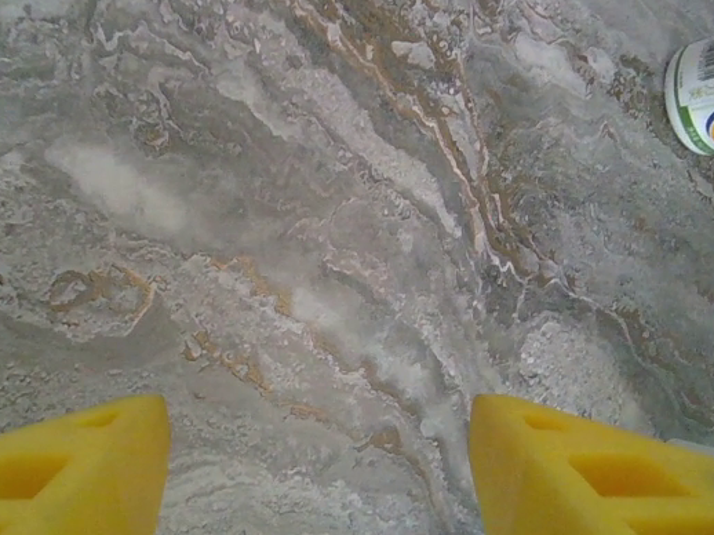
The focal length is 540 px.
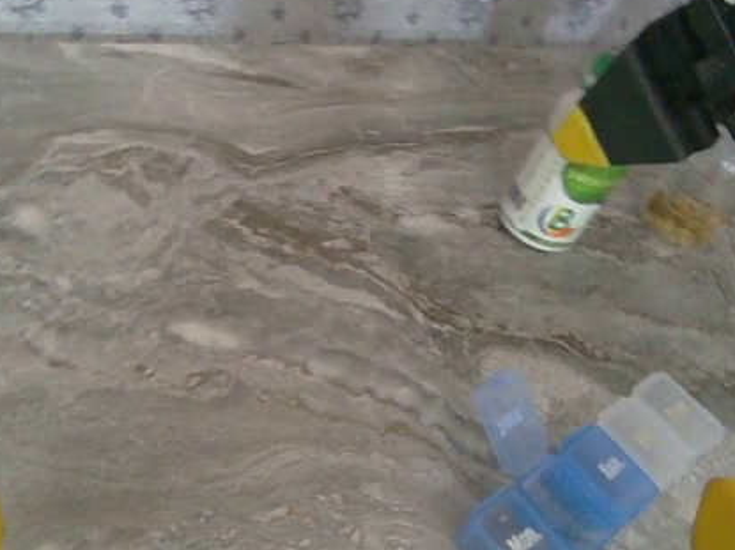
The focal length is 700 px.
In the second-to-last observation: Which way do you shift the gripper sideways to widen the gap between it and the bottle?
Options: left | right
left
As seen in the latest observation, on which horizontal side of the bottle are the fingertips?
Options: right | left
left
